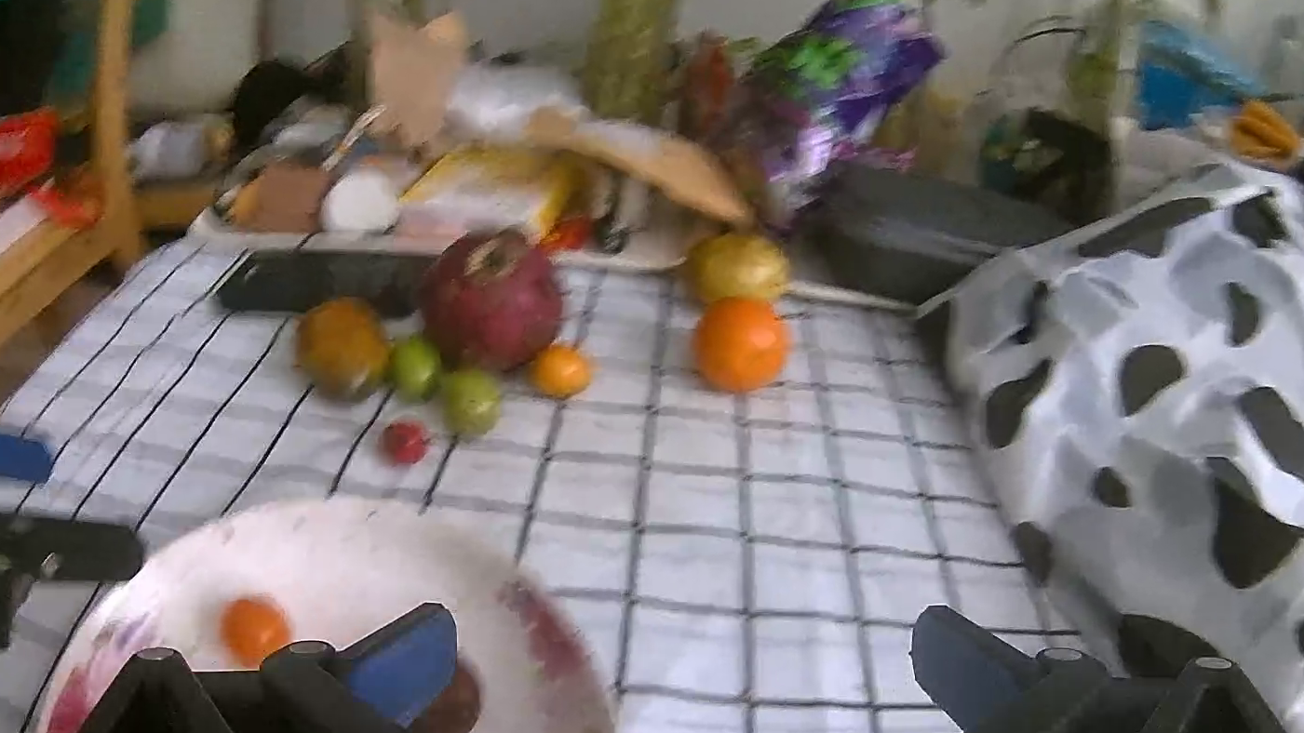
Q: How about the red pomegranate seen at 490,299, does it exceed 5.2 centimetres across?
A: Yes.
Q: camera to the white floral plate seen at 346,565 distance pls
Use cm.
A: 24
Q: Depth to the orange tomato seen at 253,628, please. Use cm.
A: 20
